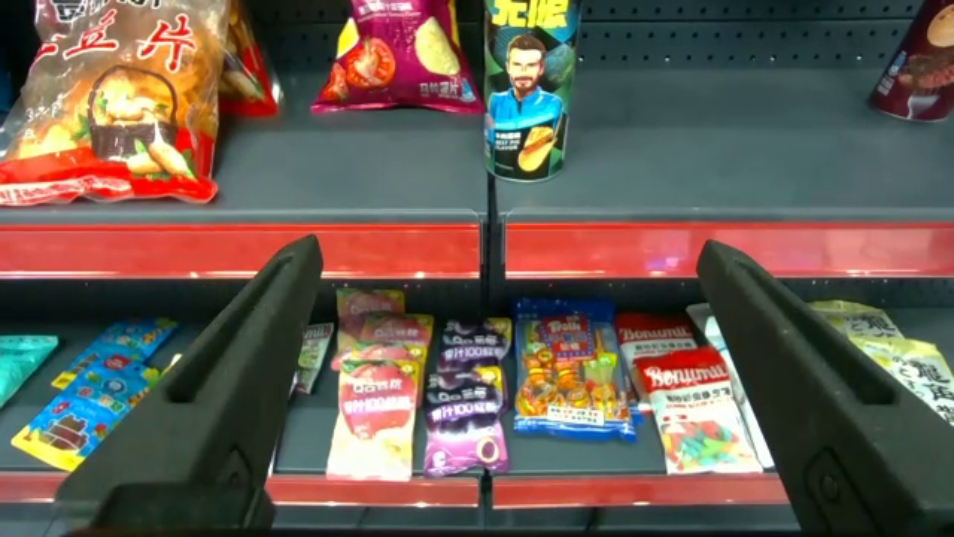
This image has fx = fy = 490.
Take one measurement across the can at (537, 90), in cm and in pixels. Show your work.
Actual span ≈ 6.1 cm
Edge pixels: (485, 90), (571, 90)
Span in pixels = 571 - 485 = 86 px
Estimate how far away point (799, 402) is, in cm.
8.7
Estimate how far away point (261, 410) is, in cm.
8.9
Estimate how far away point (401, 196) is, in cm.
35.9
